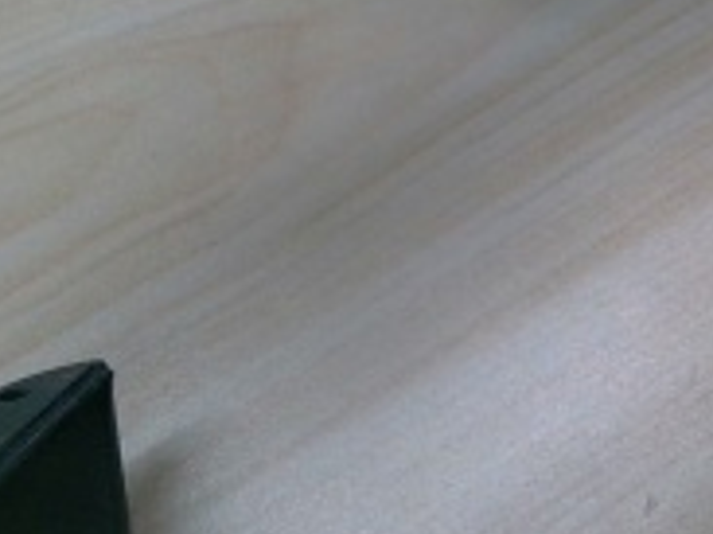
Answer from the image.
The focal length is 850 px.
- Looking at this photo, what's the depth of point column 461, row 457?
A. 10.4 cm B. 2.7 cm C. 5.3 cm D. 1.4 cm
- A.
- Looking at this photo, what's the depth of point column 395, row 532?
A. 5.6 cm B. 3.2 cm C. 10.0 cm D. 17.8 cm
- C.
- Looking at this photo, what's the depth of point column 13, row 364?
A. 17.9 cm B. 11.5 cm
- B.
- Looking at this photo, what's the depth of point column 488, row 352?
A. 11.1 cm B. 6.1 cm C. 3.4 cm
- A.
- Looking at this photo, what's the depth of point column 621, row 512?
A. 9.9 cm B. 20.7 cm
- A.
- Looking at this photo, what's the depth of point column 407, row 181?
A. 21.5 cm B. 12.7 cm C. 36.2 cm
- B.
